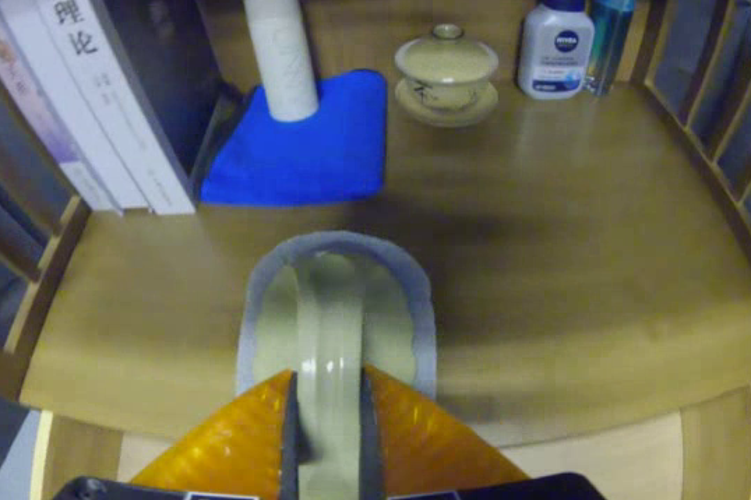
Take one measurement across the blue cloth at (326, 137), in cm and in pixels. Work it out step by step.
Actual size: about 12.4 cm
Edge pixels: (222, 146), (384, 133)
Apparent size = sqrt((384 - 222)^2 + (146 - 133)^2) = 163 px
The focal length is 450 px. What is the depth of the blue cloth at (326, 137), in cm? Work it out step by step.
Depth = focal length * actual size / apparent size = 450 * 12.4 / 163 = 34.2 cm
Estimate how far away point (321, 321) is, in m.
0.14
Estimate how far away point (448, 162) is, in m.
0.33
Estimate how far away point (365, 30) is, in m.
0.36
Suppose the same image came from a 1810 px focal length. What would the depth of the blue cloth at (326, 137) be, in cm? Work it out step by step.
Depth = focal length * actual size / apparent size = 1810 * 12.4 / 163 = 137.7 cm
